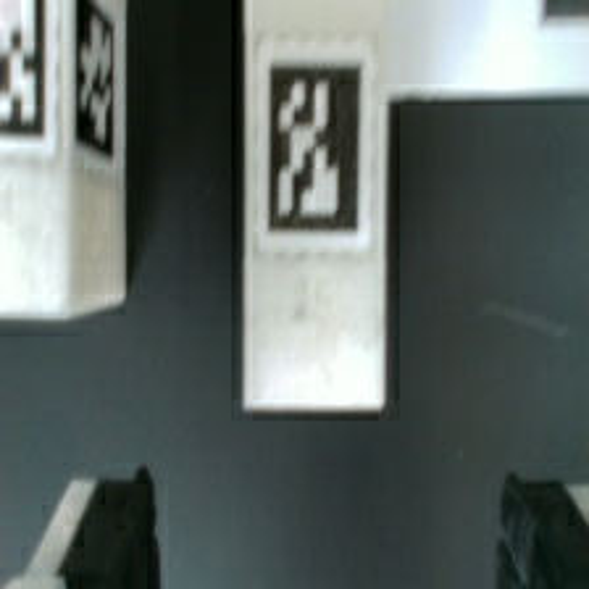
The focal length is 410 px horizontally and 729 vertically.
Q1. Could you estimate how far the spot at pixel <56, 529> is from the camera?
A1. 7.0 cm

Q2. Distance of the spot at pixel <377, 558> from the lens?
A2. 12.3 cm

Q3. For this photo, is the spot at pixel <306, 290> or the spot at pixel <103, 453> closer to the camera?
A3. the spot at pixel <306, 290>

